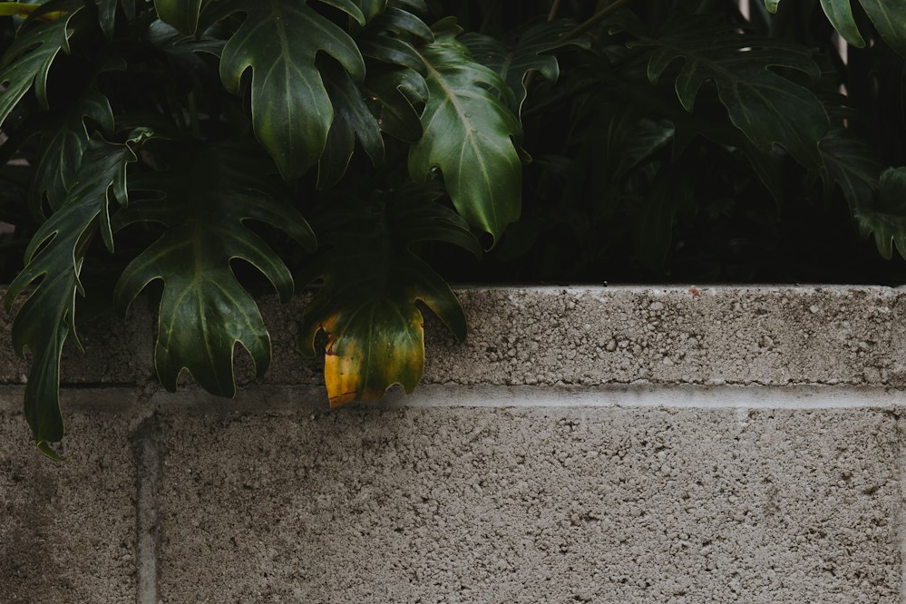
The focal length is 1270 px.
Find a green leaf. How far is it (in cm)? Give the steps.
Position in the image: (63, 280)
Edges: (34, 440), (103, 143)
Apparent span = √((103 - 34)² + (440 - 143)²) = 305 px
True span ≈ 15.6 cm
Depth = focal length × true span / apparent span = 1270 × 15.6 / 305 = 65.0 cm
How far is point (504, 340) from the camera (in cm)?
69.6
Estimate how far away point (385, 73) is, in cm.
67.9
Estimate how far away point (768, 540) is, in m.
0.687
